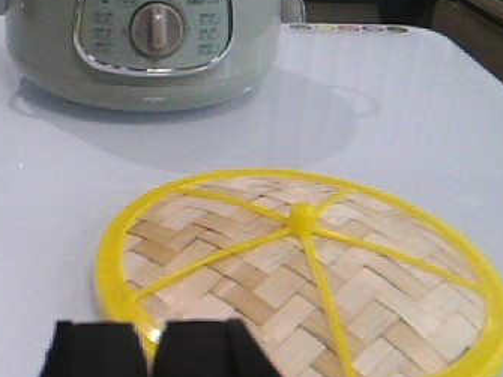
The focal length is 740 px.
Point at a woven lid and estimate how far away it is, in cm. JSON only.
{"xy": [373, 305], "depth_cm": 35.9}
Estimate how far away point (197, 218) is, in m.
0.424
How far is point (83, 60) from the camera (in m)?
0.573
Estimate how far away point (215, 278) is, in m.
0.373
